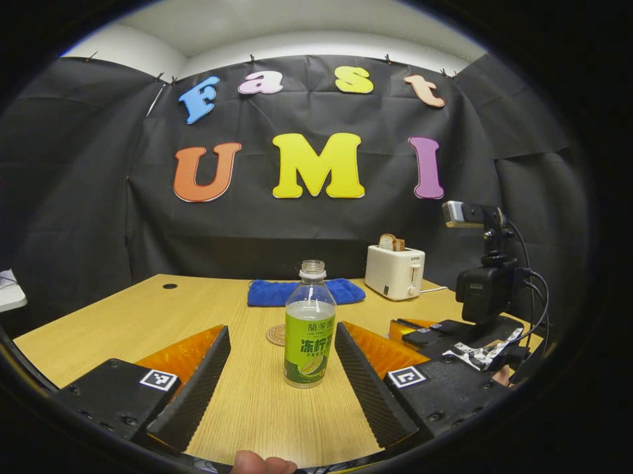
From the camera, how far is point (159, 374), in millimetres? 55 mm
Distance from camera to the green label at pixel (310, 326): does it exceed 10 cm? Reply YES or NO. YES
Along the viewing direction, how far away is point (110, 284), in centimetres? 51.3 cm
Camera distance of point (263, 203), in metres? 0.715 m
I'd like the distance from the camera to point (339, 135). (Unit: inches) 29.0 in
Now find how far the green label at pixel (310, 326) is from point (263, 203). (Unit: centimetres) 59.8 cm
